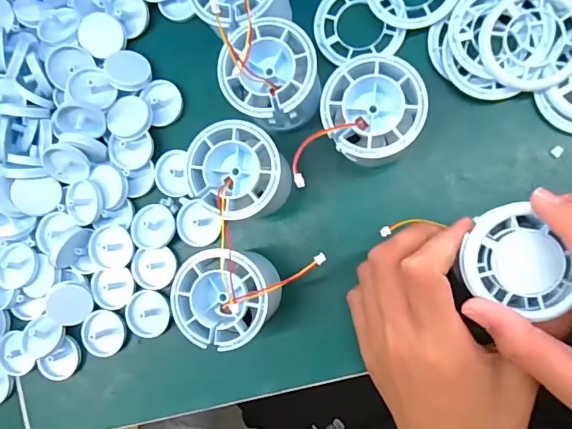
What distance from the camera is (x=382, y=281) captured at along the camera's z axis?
0.248 m

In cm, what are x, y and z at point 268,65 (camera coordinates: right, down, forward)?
(-1.0, -8.7, 27.1)

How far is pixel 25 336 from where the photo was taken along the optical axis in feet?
1.067

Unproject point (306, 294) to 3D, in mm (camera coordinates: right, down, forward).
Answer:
(13, 53, 306)

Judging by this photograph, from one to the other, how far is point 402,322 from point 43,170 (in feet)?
0.829

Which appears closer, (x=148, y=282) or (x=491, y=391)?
(x=491, y=391)

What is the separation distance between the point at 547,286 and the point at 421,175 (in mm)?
106

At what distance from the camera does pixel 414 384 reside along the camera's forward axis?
0.236 metres

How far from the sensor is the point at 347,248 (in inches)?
11.84

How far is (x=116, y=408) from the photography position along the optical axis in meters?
0.324

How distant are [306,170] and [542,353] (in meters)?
0.170

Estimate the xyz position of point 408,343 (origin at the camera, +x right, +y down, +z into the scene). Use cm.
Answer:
(6.2, 6.6, 23.4)

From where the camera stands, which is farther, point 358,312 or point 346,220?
point 346,220

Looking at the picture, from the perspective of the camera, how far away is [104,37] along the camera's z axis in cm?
31.8

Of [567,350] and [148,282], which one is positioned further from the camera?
[148,282]

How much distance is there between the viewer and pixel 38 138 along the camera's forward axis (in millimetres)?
320

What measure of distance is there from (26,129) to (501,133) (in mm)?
313

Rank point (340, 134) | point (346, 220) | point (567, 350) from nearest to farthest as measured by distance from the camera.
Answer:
point (567, 350) < point (340, 134) < point (346, 220)

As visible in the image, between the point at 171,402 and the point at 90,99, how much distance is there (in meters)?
0.211

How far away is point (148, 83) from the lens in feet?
1.051

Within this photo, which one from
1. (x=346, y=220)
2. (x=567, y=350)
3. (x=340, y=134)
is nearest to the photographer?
(x=567, y=350)

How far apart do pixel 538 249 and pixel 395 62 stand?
11.9 centimetres

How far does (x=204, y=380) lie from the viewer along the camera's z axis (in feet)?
1.024
